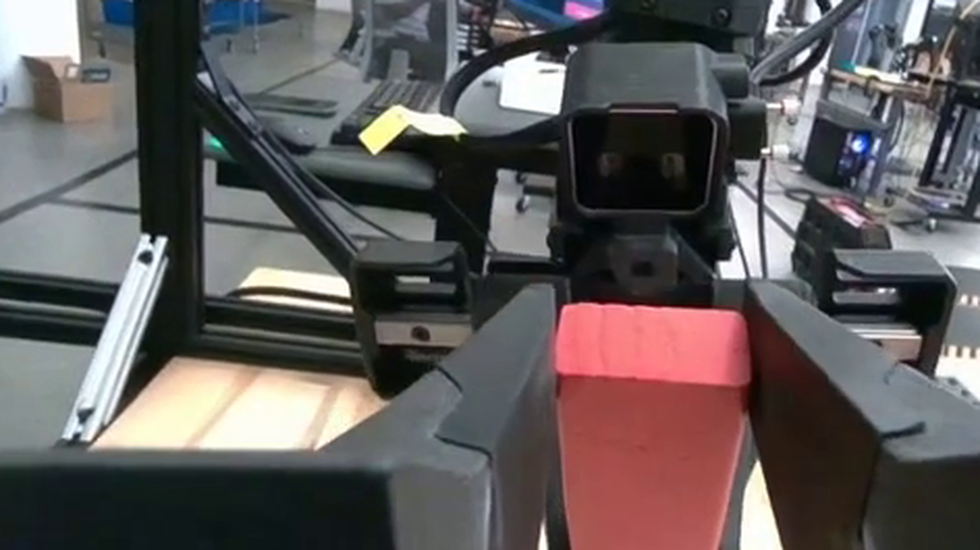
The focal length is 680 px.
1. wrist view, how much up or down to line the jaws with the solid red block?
Down by 0.2 centimeters
